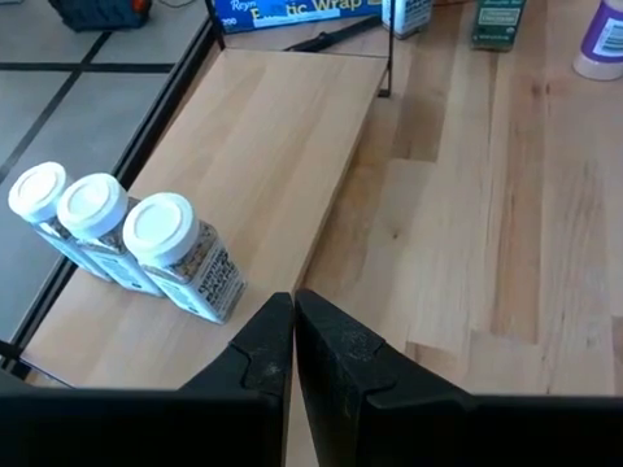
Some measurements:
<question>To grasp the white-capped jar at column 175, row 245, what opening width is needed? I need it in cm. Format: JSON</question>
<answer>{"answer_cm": 5.1}</answer>
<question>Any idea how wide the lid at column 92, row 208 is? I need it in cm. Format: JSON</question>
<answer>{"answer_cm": 4.2}</answer>
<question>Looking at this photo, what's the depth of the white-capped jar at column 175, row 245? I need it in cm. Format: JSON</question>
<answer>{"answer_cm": 23.6}</answer>
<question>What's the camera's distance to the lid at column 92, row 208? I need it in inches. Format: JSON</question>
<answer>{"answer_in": 10.5}</answer>
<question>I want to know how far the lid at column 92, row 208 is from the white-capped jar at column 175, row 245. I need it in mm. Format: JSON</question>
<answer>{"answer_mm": 69}</answer>
